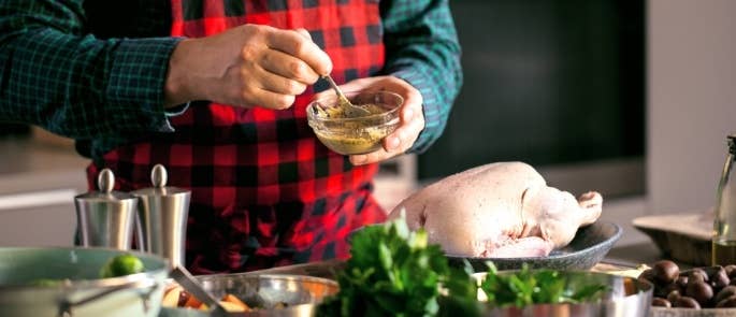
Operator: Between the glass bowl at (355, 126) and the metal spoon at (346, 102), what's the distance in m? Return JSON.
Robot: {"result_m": 0.06}
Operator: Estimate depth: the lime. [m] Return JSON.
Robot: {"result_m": 1.88}
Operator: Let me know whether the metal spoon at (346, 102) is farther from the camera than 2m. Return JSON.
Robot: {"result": true}
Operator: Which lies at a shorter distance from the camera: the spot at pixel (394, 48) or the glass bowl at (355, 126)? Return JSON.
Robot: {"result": "glass bowl at (355, 126)"}
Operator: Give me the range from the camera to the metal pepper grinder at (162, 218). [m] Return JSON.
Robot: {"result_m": 2.14}
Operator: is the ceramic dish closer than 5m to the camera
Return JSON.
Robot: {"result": true}
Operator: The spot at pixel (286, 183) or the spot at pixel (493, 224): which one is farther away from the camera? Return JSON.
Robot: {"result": "spot at pixel (286, 183)"}
